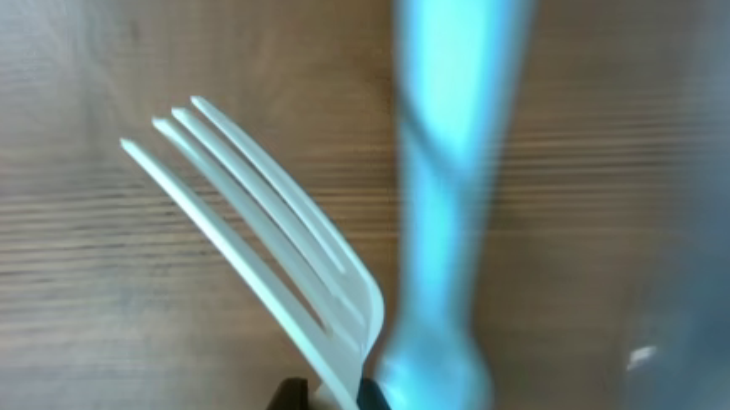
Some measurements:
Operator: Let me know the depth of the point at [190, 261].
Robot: 0.130 m
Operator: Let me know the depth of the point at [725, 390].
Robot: 0.155 m
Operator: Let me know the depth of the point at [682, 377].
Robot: 0.152 m
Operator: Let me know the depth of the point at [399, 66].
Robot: 0.116 m
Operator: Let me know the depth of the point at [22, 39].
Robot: 0.108 m
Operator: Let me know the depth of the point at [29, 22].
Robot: 0.107 m
